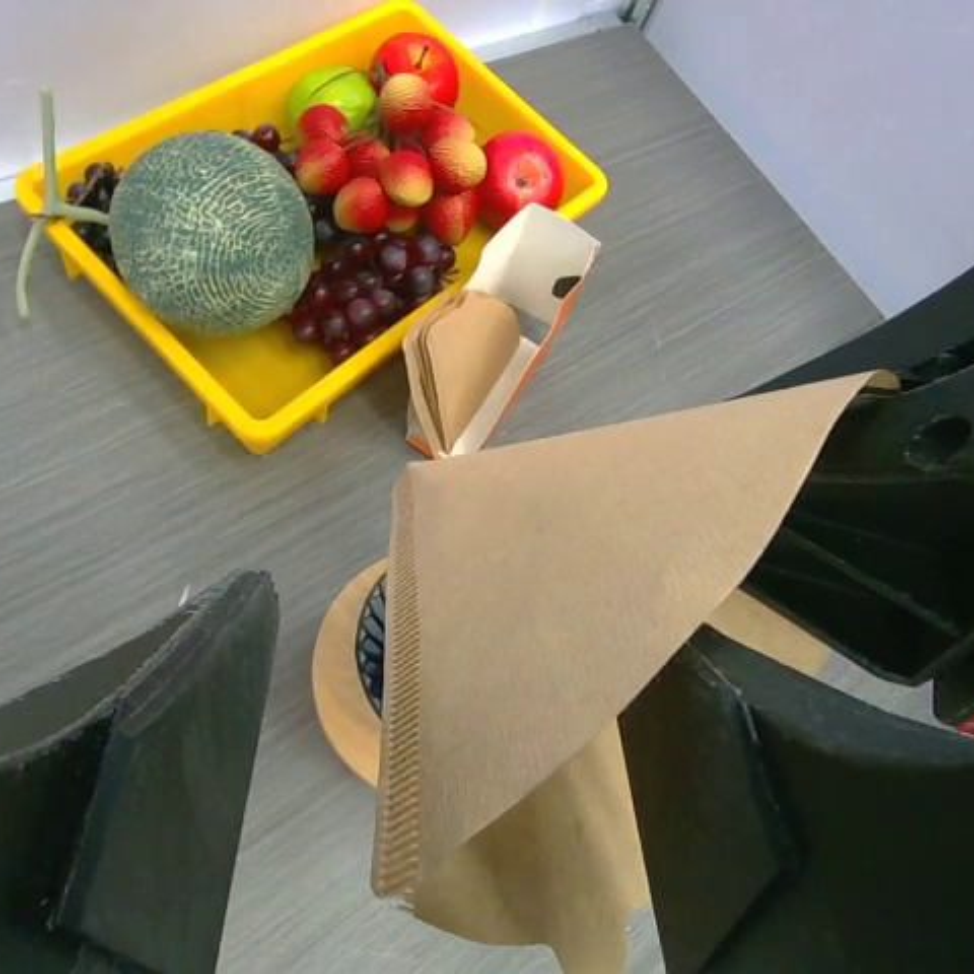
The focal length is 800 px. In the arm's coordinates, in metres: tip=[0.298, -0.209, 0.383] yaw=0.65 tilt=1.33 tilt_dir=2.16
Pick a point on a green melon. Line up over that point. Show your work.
Green melon: pixel (214, 234)
Going straight down, the gripper lands at: (303, 784)
Gap right in the picture ≈ -0.078 m
Gap up in the picture ≈ 0.272 m
Picture right, in the arm's axes = (cos(yaw), sin(yaw)) = (cos(0.65), sin(0.65)) = (0.796, 0.605)
Picture up, in the arm's axes = (-sin(yaw), cos(yaw)) = (-0.605, 0.796)
Move = gap right * picture right + gap up * picture up = -0.078 * (0.796, 0.605) + 0.272 * (-0.605, 0.796) = (-0.227, 0.169) m
Target = tip + move = (0.298, -0.209) + (-0.227, 0.169) = (0.071, -0.040) m
Length of the move = sqrt((-0.227)^2 + 0.169^2) = 0.283 m
Lined up already (within 0.02 m)? 0.283 >= 0.02, so no
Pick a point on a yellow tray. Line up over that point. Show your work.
Yellow tray: pixel (262, 384)
Going straight down, the gripper lands at: (303, 784)
Gap right in the picture ≈ -0.047 m
Gap up in the picture ≈ 0.265 m
Picture right, in the arm's axes = (cos(yaw), sin(yaw)) = (cos(0.65), sin(0.65)) = (0.796, 0.605)
Picture up, in the arm's axes = (-sin(yaw), cos(yaw)) = (-0.605, 0.796)
Move = gap right * picture right + gap up * picture up = -0.047 * (0.796, 0.605) + 0.265 * (-0.605, 0.796) = (-0.198, 0.183) m
Target = tip + move = (0.298, -0.209) + (-0.198, 0.183) = (0.100, -0.026) m
Length of the move = sqrt((-0.198)^2 + 0.183^2) = 0.270 m
Lined up already (within 0.02 m)? 0.270 >= 0.02, so no
